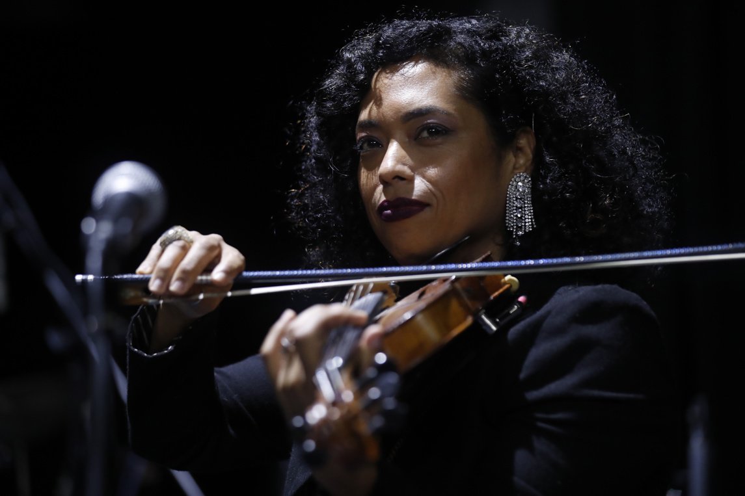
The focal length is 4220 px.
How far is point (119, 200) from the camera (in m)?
3.82
